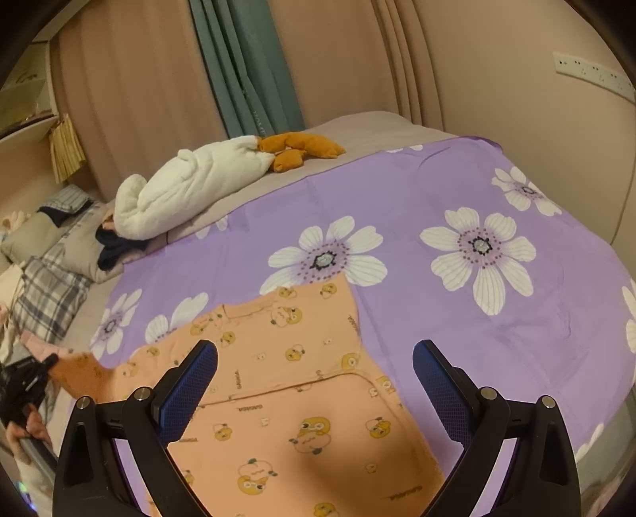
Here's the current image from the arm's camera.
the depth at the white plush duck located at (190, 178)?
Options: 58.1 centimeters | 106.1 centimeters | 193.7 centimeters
58.1 centimeters

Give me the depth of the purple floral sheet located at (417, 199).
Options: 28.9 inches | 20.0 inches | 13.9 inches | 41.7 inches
20.0 inches

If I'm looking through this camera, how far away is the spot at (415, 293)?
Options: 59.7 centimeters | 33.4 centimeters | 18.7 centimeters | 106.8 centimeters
33.4 centimeters

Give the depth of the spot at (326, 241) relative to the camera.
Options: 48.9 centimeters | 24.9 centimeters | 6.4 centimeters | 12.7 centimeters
48.9 centimeters

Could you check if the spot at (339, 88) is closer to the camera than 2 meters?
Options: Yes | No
Yes

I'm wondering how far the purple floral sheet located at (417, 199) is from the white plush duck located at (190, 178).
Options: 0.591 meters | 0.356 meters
0.591 meters

